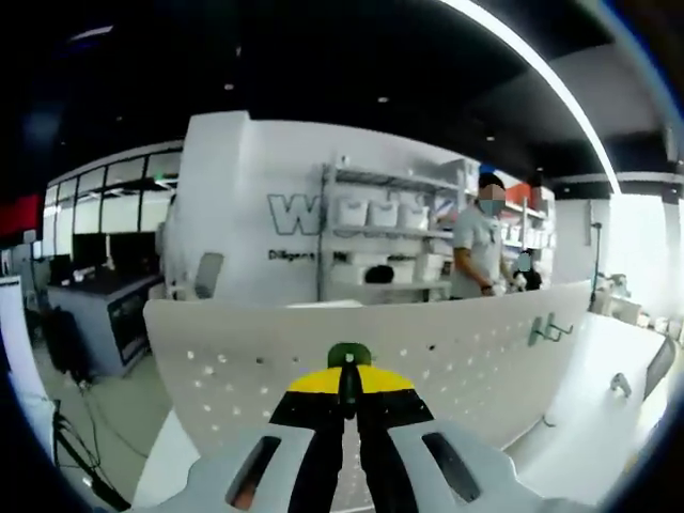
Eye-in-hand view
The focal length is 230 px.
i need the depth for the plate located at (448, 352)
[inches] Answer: Close to 6.6 inches.
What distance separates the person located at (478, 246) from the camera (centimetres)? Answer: Looks like 140.1 centimetres.
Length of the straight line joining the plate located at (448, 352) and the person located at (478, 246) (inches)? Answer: Approximately 59.4 inches.
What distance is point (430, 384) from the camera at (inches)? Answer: I'd estimate 6.6 inches.
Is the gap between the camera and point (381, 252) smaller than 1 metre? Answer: No.
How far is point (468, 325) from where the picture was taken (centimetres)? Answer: About 16.8 centimetres.
